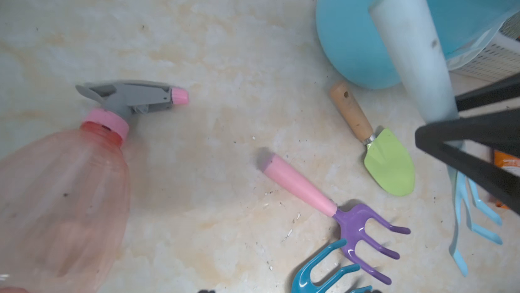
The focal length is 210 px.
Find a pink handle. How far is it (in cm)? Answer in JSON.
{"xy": [277, 169], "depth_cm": 23.0}
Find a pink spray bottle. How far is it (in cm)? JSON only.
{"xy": [53, 194], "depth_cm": 13.4}
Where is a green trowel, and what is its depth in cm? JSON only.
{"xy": [388, 160], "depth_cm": 30.4}
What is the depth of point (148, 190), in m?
0.206
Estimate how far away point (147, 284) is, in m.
0.197
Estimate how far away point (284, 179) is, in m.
0.234
